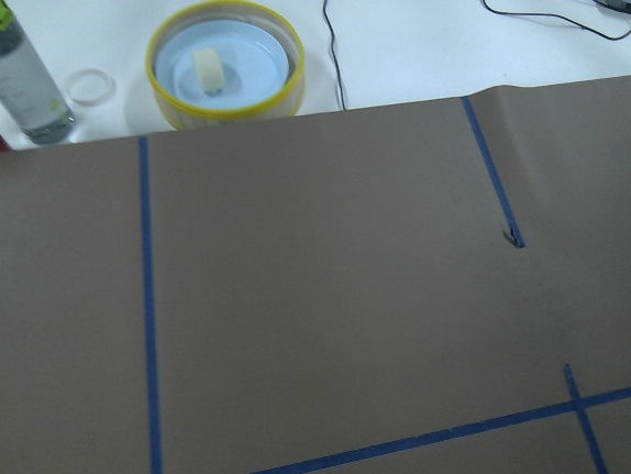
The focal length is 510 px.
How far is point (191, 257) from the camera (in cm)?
52.9
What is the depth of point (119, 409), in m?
0.46
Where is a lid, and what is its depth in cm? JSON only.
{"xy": [218, 65], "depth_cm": 67.7}
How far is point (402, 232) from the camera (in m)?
0.56
